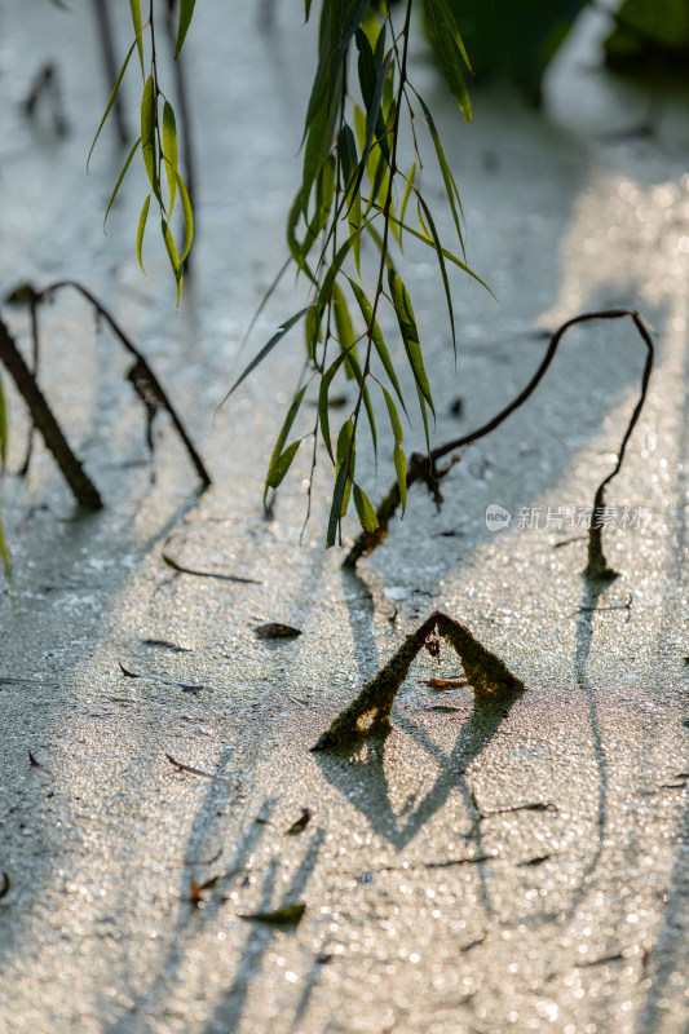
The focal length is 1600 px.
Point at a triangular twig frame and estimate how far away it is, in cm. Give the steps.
Position in the image: (397, 670)
Opposite edges: (312, 747), (485, 649)
Apparent size = sqrt((485 - 312)**2 + (747 - 649)**2) = 199 px
Physical size ~ 13.4 cm
Distance = focal length * physical size / apparent size = 1600 * 13.4 / 199 = 107.7 cm
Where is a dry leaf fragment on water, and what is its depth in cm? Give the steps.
Position in the image: (207, 573)
Opposite edges: (163, 560), (261, 584)
Apparent size = sqrt((261 - 163)**2 + (584 - 560)**2) = 101 px
Physical size ~ 7.9 cm
Distance = focal length * physical size / apparent size = 1600 * 7.9 / 101 = 125.1 cm
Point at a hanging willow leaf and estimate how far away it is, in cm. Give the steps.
Position in the image: (445, 175)
Opposite edges: (415, 91), (466, 257)
Apparent size = sqrt((466 - 415)**2 + (257 - 91)**2) = 174 px
Physical size ~ 11.0 cm
Distance = focal length * physical size / apparent size = 1600 * 11.0 / 174 = 101.1 cm
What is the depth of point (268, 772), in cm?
104.9
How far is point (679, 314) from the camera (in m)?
1.61
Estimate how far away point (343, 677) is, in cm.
113.9
